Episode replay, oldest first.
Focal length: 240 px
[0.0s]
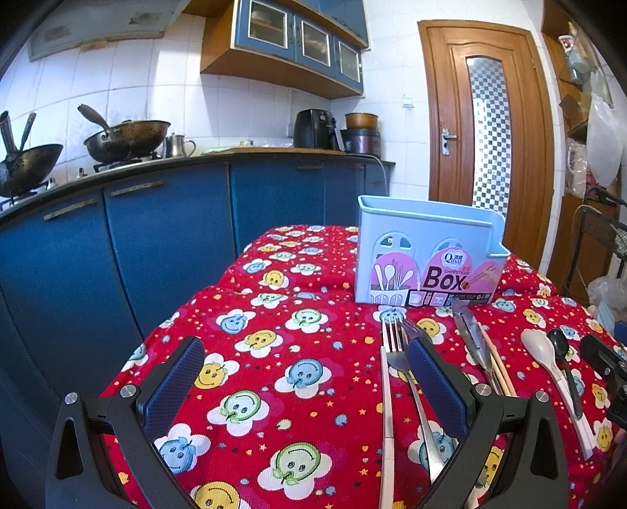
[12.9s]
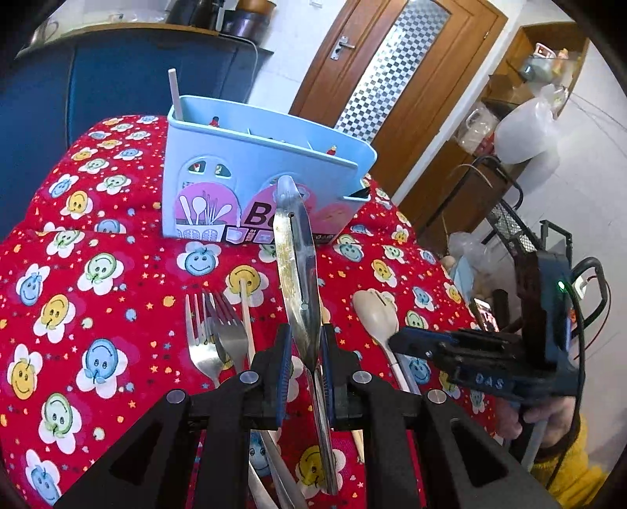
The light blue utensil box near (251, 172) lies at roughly 15.9 cm from the camera.
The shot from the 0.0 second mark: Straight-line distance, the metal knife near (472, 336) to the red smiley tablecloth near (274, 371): 18.7 cm.
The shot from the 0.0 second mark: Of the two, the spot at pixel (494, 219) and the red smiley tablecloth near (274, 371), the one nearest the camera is the red smiley tablecloth near (274, 371).
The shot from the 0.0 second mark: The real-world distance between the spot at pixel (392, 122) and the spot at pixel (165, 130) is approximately 143.0 cm.
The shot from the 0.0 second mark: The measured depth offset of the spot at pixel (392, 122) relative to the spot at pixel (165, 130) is 76.1 cm.
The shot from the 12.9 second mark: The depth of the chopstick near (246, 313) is 17.0 cm.
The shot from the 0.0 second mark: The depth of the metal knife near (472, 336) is 18.8 cm.
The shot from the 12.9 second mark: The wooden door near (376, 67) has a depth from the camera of 101.5 cm.
